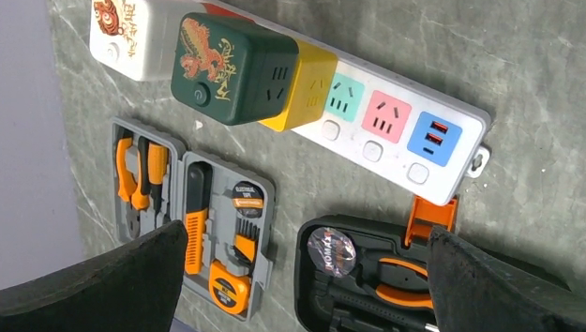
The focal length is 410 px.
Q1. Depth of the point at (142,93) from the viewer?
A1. approximately 51.7 cm

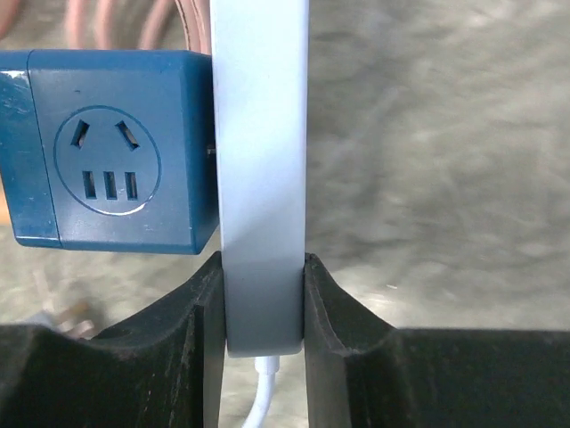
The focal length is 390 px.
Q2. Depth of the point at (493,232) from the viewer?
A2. approximately 15.1 cm

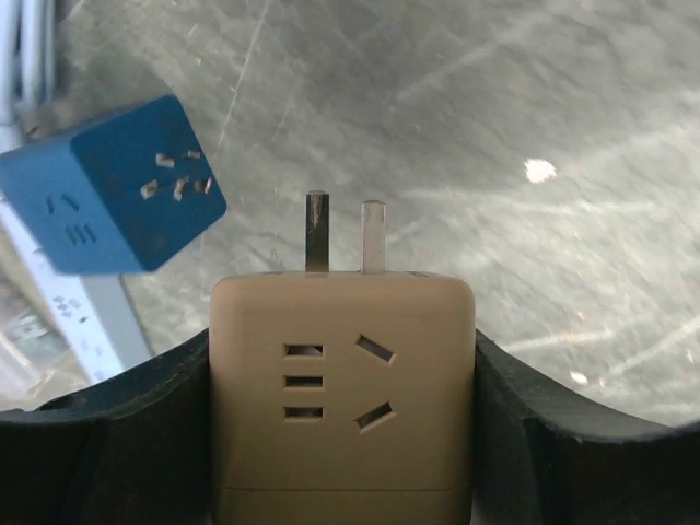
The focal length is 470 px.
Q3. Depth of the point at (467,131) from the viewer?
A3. approximately 17.3 cm

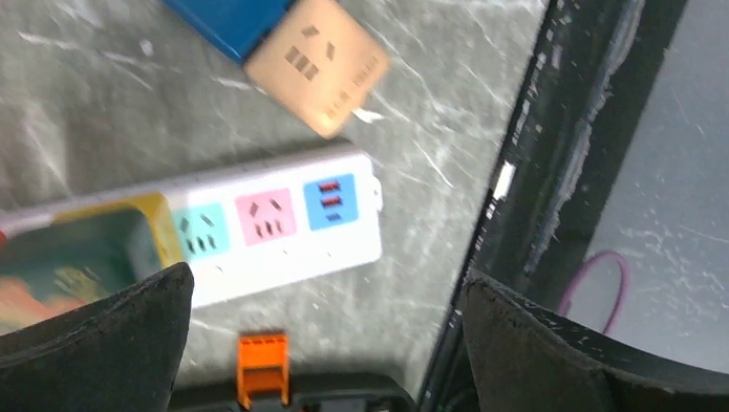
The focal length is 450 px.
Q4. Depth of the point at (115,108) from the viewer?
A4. approximately 25.8 cm

